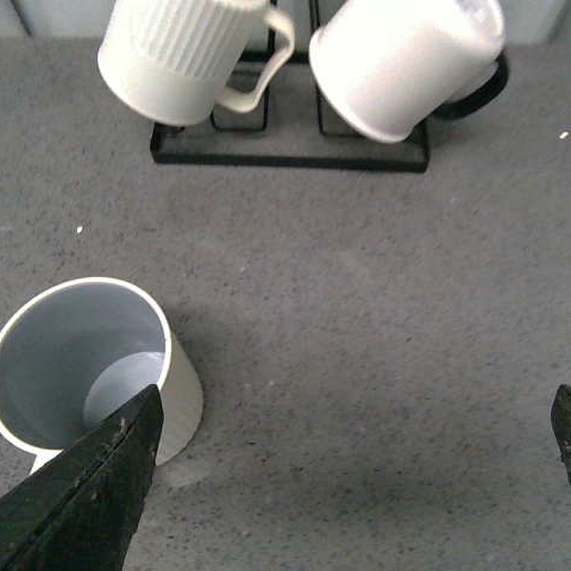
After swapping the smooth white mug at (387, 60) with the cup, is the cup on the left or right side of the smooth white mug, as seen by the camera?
right
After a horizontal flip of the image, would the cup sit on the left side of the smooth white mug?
no
